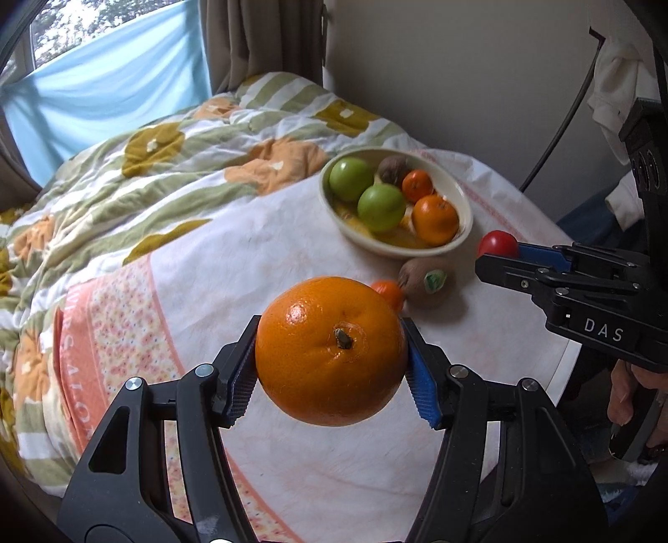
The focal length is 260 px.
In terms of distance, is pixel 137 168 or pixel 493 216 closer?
pixel 493 216

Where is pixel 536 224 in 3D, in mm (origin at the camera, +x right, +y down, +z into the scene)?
(319, -48, 306)

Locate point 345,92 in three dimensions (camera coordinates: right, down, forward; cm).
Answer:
(7.0, -85.2, 114.9)

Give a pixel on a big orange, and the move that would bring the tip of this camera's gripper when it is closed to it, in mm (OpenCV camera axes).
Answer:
[331, 351], offset (0, -5, -55)

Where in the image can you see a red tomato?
(497,244)

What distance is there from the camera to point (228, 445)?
6.25 inches

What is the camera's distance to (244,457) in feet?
0.507

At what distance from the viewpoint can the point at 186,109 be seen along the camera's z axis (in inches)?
35.75

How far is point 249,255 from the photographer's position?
10.74 inches

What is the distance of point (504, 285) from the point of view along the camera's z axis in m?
0.125

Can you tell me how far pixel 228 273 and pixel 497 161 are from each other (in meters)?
0.901

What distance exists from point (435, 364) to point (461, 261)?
24.5 cm

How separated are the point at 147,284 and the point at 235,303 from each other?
118 mm

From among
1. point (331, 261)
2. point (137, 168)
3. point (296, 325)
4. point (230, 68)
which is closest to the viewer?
point (296, 325)

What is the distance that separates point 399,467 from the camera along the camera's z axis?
156 mm

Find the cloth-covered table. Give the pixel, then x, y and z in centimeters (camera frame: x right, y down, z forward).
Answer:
(266, 250), at (-7.2, -0.6, 27.7)

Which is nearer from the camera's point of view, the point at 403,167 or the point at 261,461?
the point at 261,461

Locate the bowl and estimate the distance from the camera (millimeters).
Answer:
(461,196), 313 millimeters

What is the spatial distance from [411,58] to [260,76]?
2.111ft

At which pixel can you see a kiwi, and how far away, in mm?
(423, 283), 226 mm

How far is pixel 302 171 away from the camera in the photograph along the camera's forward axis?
0.645m

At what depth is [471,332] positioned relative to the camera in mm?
234
